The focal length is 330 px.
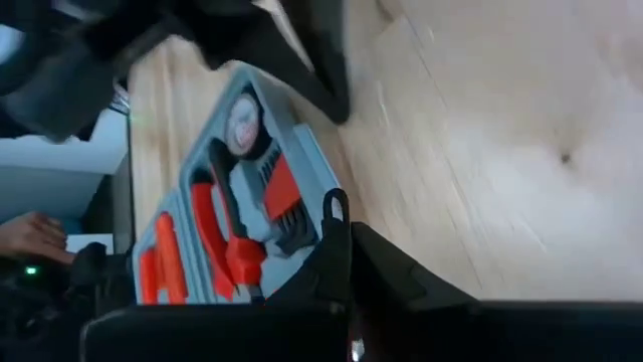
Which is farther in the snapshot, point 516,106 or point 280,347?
point 516,106

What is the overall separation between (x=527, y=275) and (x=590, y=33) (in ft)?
0.257

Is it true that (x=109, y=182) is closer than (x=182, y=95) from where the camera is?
No

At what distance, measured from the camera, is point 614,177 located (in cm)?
9.4

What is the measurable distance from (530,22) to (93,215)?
163.49 inches

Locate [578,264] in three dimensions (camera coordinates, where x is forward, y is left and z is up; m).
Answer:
(0.098, -0.077, -0.025)

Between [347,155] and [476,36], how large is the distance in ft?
0.251

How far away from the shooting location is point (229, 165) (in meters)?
0.220

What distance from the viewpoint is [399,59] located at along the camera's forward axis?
0.491 ft

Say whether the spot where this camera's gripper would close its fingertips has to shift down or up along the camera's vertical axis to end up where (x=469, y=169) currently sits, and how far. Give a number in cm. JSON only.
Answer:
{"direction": "up", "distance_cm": 2.3}

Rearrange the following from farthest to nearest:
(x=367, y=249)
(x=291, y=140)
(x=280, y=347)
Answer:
(x=291, y=140) → (x=367, y=249) → (x=280, y=347)

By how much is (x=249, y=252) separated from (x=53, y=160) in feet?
11.434

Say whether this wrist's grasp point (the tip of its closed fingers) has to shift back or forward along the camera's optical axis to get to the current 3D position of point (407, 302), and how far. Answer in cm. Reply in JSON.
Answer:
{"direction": "back", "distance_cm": 5.0}

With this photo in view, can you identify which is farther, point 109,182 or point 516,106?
point 109,182

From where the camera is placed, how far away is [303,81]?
0.144 m

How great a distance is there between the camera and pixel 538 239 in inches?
4.18

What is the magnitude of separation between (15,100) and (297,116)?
132 mm

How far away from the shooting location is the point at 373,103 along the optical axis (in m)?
0.159

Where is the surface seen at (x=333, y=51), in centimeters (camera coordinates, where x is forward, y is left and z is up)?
(13.8, -0.4, 5.5)

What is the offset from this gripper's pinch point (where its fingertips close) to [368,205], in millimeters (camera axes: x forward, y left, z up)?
(47, -11, 7)

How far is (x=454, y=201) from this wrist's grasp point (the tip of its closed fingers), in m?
0.045

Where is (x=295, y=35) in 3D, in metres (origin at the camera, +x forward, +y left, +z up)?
(0.126, 0.011, 0.056)

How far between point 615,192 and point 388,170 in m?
0.079

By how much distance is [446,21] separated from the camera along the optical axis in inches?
5.30

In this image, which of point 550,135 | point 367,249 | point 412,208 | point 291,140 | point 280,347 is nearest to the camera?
point 280,347

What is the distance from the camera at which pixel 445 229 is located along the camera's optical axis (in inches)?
5.06

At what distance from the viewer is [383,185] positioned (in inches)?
5.96
